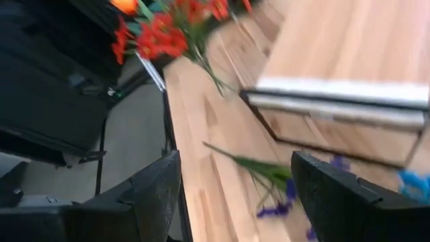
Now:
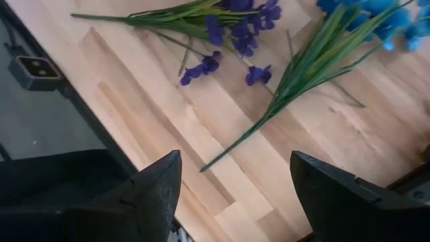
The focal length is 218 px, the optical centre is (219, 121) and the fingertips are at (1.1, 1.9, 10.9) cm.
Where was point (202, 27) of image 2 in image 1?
[283, 182]
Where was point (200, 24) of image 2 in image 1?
[282, 180]
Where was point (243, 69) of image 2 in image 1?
[307, 224]
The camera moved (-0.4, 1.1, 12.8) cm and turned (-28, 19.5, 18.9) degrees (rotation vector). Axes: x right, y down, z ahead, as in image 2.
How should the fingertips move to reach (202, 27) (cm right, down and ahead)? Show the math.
Same point in image 1: (283, 182)
Lens distortion: small
Corrected for the turn = (283, 182) rotated by (28, -19.5, -18.9) degrees = (205, 63)
Parallax in y = 63 - 27 = 36 px
Pixels from centre = 63 - 121 = -58 px
Depth = (focal length · move down - pixels from centre · move ahead) / parallax = (218 · 1.1 - (-58) · 12.8) / 36 = (239.8 - (-742.4)) / 36 = 982.2 / 36 = 27.3 cm
Right of the camera = (x - centre x) · depth / focal length = (202 - 219) · 27.3 / 218 = -2.1 cm
Down from the camera = (y - centre y) · depth / focal length = (27 - 121) · 27.3 / 218 = -11.8 cm
Offset = (right, down, depth) - fingertips = (-2.1, -11.8, 27.3) - (1.1, 1.9, 10.9) = (-3.2, -13.7, 16.4) cm
Is that point where the fingertips would close? no
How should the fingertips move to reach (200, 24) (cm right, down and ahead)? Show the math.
Same point in image 1: (282, 180)
Lens distortion: small
Corrected for the turn = (282, 180) rotated by (28, -19.5, -18.9) degrees = (204, 61)
Parallax in y = 61 - 24 = 37 px
Pixels from centre = 61 - 121 = -60 px
Depth = (focal length · move down - pixels from centre · move ahead) / parallax = (218 · 1.1 - (-60) · 12.8) / 37 = (239.8 - (-768)) / 37 = 1007.8 / 37 = 27.2 cm
Right of the camera = (x - centre x) · depth / focal length = (200 - 219) · 27.2 / 218 = -2.4 cm
Down from the camera = (y - centre y) · depth / focal length = (24 - 121) · 27.2 / 218 = -12.1 cm
Offset = (right, down, depth) - fingertips = (-2.4, -12.1, 27.2) - (1.1, 1.9, 10.9) = (-3.5, -14.0, 16.3) cm
Is that point where the fingertips would close? no
